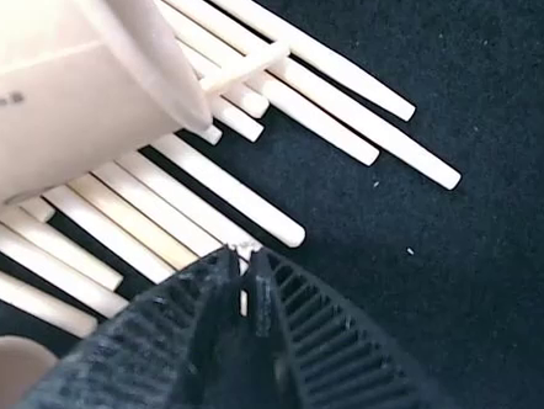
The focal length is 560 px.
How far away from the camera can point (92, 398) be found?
0.09m

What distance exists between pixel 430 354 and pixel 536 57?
8.2cm

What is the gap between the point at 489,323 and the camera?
0.476ft

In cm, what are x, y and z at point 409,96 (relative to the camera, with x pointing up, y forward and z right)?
(2.8, 14.6, 3.6)

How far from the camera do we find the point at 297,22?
147mm

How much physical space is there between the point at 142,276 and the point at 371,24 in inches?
3.56

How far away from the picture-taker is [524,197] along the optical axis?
14.5cm

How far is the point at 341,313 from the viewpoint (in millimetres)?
108

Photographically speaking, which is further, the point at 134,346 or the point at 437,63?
the point at 437,63

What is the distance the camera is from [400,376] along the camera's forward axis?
0.09 metres

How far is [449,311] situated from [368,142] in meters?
0.05

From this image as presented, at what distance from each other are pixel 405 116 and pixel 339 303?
5.9 cm

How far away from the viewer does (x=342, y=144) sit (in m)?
0.14

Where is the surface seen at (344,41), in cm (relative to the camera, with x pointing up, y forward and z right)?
(4.3, 14.7, 1.9)

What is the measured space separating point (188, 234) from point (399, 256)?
2.16 inches

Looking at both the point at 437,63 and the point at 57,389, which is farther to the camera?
the point at 437,63

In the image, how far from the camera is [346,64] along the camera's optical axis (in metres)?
0.14

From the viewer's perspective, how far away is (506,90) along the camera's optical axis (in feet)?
0.48

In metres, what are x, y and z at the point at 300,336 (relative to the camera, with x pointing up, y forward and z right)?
(-0.024, 0.104, 0.005)
